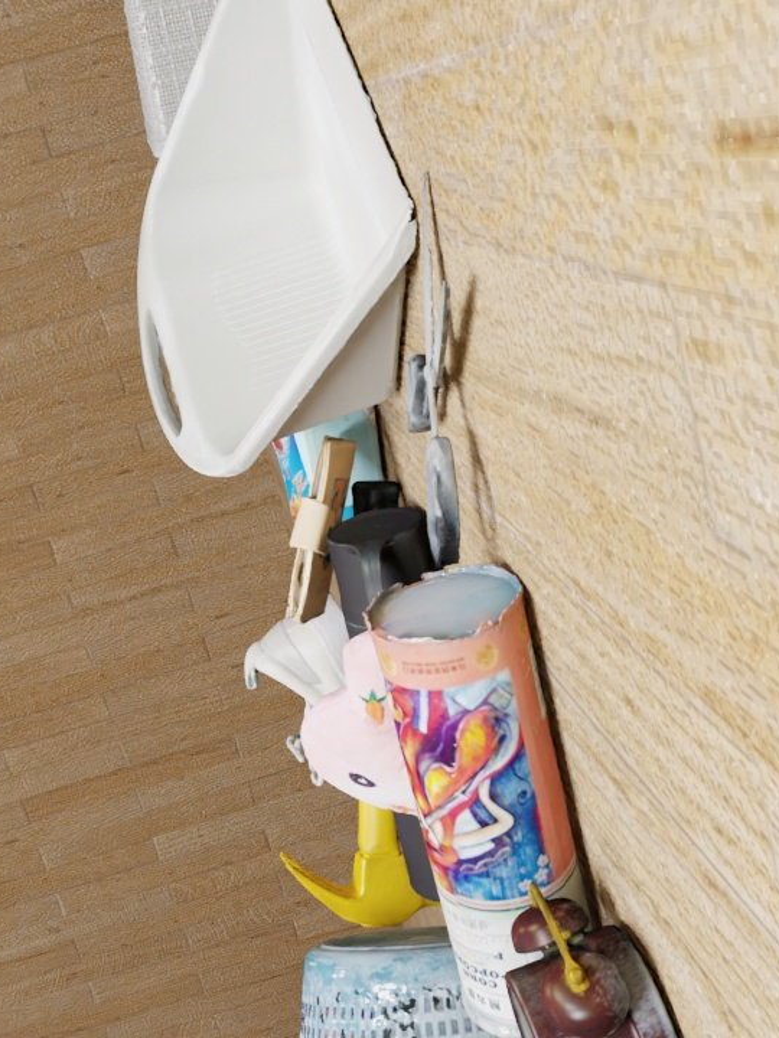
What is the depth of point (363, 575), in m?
0.770
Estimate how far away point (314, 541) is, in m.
0.812
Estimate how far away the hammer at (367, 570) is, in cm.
87.6
